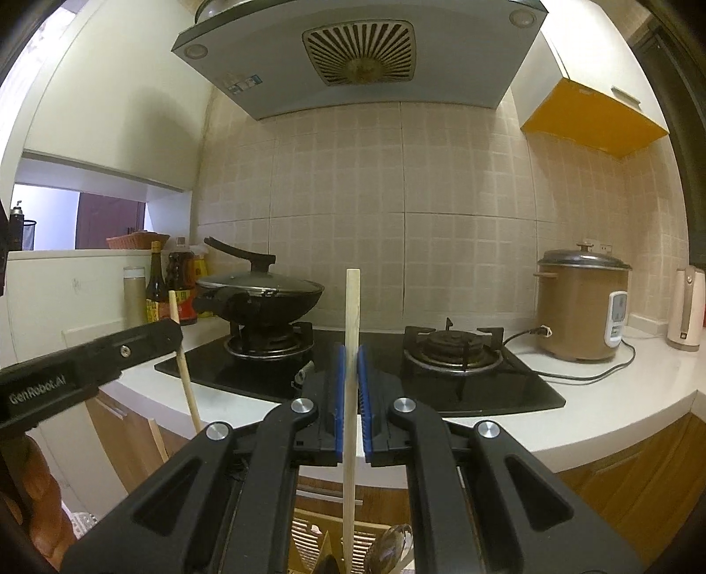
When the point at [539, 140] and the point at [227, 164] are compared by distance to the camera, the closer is the point at [539, 140].
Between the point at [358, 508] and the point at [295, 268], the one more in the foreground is the point at [358, 508].
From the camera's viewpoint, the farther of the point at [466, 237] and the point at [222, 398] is the point at [466, 237].
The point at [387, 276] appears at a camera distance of 0.840 m.
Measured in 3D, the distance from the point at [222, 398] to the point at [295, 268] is 0.583 m.
